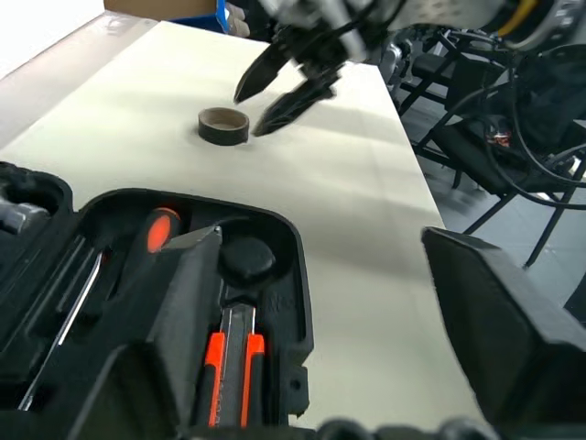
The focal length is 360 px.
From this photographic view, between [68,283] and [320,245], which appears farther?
[320,245]

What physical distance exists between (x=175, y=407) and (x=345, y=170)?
0.305 meters

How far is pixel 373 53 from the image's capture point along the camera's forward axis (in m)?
0.275

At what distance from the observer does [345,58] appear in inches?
10.89

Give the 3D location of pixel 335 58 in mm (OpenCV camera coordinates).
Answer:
(33, -126, 277)

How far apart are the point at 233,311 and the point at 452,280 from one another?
4.98 inches

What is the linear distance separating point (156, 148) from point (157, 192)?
10.4 centimetres

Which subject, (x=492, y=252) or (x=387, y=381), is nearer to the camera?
(x=492, y=252)

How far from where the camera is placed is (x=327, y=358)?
7.80 inches

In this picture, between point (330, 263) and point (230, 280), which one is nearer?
point (230, 280)

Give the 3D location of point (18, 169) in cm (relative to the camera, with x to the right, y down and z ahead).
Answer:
(-16.7, -3.2, 21.7)

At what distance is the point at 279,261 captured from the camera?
0.223 metres

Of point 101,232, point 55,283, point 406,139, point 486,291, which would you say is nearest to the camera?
point 486,291

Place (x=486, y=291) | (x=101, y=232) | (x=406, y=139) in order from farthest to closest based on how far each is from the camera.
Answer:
1. (x=406, y=139)
2. (x=101, y=232)
3. (x=486, y=291)

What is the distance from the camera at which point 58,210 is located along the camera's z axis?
0.209 meters

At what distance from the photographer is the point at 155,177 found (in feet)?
0.940

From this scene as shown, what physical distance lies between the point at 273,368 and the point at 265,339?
0.018 meters

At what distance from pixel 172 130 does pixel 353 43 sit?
18.3 cm

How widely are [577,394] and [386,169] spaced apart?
325mm

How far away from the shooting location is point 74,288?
18.0cm

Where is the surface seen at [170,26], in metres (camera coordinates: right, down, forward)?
(-0.199, -0.320, 0.586)

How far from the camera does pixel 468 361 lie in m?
0.079

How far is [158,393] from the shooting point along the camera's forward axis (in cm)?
6.7
